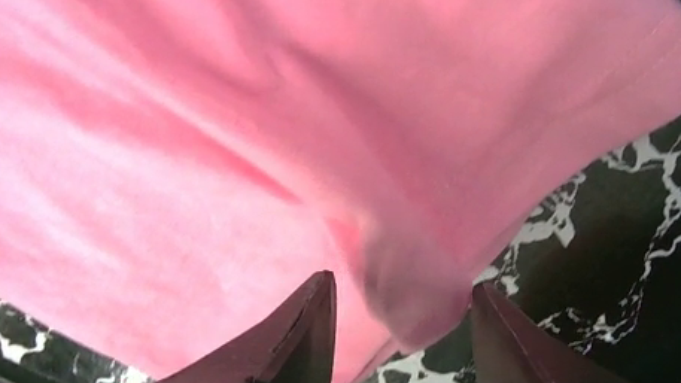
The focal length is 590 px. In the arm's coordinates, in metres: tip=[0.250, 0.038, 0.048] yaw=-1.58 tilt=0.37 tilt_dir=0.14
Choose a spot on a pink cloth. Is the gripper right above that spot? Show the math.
Pink cloth: at (224, 76)
Where the gripper would land: (401, 281)
Offset right in the picture ≈ -0.045 m
Offset up in the picture ≈ 0.050 m
Picture right, in the arm's axes = (cos(yaw), sin(yaw)) = (cos(-1.58), sin(-1.58)) = (-0.009, -1.000)
Picture up, in the arm's axes = (-sin(yaw), cos(yaw)) = (1.000, -0.009)
Move = offset right × picture right + offset up × picture up = -0.045 × (-0.009, -1.000) + 0.050 × (1.000, -0.009) = (0.050, 0.045) m
Target = tip + move = (0.250, 0.038) + (0.050, 0.045) = (0.300, 0.083) m
Length of the move = √(0.050² + 0.045²) = 0.067 m
Lined up (within 0.02 m)? 0.067 ≥ 0.02, so no
